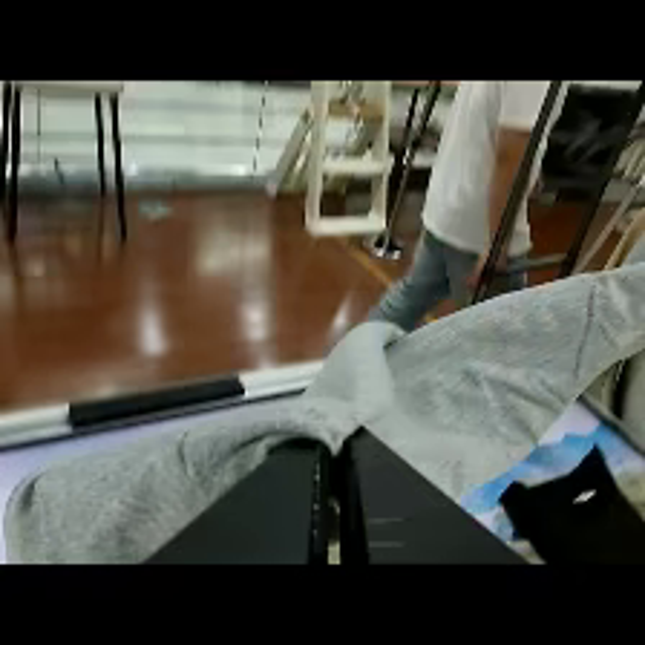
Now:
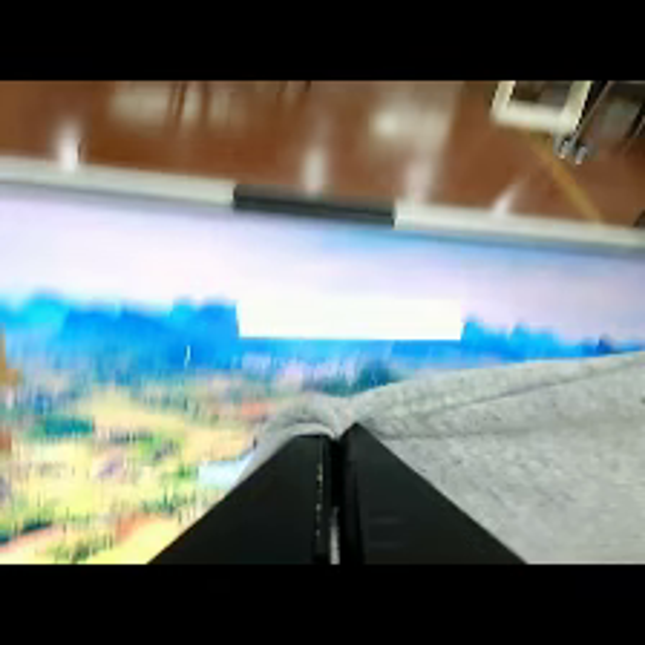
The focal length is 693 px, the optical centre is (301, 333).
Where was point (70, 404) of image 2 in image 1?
out of view
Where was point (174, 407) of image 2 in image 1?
out of view
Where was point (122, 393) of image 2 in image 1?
out of view
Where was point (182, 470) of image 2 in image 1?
out of view
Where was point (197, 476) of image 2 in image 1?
out of view
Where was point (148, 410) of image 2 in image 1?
out of view
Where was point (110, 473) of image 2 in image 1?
out of view
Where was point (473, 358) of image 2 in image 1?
hidden
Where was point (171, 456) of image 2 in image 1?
out of view
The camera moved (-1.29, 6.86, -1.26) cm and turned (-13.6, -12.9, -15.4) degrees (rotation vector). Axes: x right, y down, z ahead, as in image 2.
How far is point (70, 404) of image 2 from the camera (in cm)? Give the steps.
Same point in image 1: out of view, so can't triangulate
Depth by eye ~ 79.3 cm
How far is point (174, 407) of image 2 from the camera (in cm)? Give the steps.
Same point in image 1: out of view, so can't triangulate
Depth by eye ~ 82.1 cm
